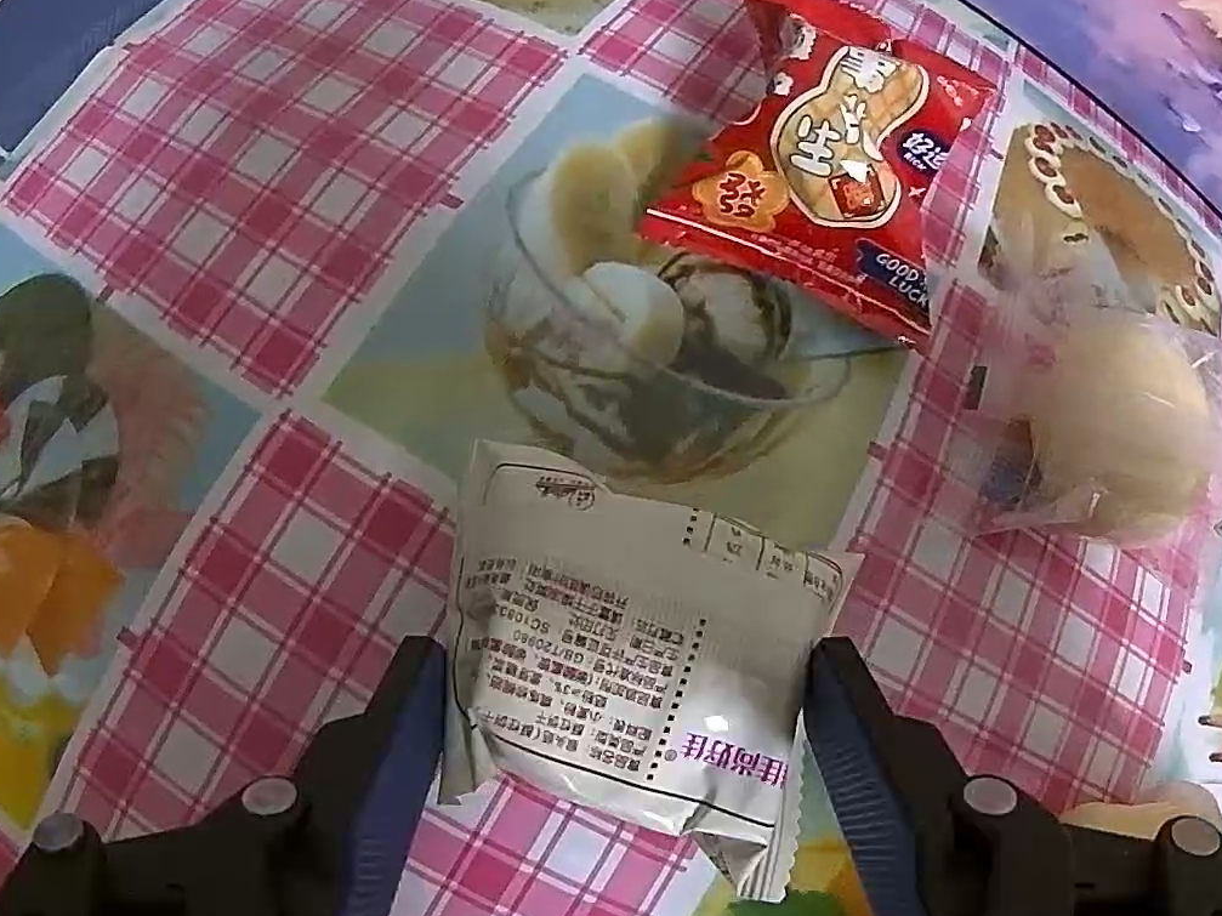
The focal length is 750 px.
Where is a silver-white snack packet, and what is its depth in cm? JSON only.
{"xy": [626, 644], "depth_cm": 11.3}
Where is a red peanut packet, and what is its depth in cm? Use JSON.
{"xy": [808, 189], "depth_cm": 15.6}
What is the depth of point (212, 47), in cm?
17.4
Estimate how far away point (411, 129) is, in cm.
17.6
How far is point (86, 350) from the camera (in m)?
0.145
